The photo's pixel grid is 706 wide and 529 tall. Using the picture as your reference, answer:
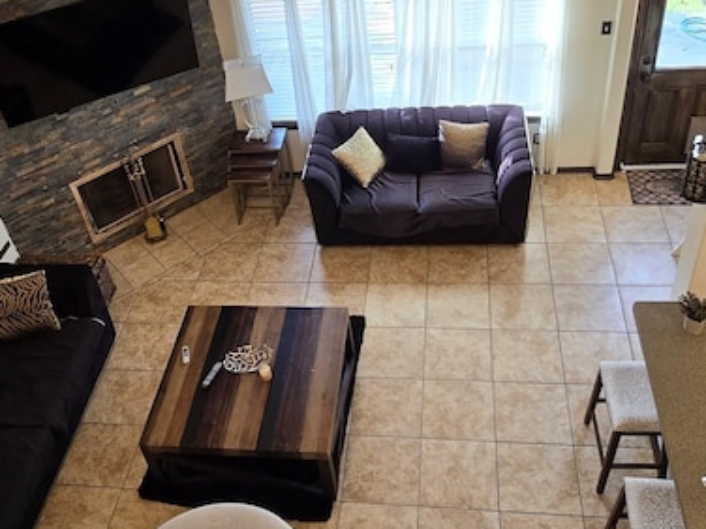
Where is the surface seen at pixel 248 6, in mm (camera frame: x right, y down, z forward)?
(-857, -2124, 5848)

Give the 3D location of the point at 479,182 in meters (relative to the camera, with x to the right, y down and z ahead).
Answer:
(1.00, -0.66, 5.85)

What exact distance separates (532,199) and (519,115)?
2.52 ft

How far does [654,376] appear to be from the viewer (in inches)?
137

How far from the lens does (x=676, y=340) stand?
3602 mm

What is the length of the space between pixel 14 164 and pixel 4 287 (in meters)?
1.03

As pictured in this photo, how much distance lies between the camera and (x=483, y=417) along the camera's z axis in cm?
454

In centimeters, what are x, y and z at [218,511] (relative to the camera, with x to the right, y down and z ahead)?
(-65, 118, 358)

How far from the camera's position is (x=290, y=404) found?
4.18 meters

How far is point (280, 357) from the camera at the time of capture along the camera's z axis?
4453 millimetres

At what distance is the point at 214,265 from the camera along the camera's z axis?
5.87 metres

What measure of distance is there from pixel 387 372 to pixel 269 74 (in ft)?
9.57

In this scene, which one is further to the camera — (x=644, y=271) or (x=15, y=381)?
(x=644, y=271)

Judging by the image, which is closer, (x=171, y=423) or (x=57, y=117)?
(x=171, y=423)

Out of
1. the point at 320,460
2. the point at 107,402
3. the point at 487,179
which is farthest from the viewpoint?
the point at 487,179

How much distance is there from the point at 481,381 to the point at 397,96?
8.78ft

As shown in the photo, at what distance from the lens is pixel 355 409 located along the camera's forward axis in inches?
183

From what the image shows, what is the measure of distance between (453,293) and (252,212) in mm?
1986

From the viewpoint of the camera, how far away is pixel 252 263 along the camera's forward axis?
5848mm

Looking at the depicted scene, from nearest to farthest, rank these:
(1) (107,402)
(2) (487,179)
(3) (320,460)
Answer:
(3) (320,460) < (1) (107,402) < (2) (487,179)

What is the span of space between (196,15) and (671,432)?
4.55 m

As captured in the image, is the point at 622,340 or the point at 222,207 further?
the point at 222,207

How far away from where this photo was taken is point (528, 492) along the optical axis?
4.14 m
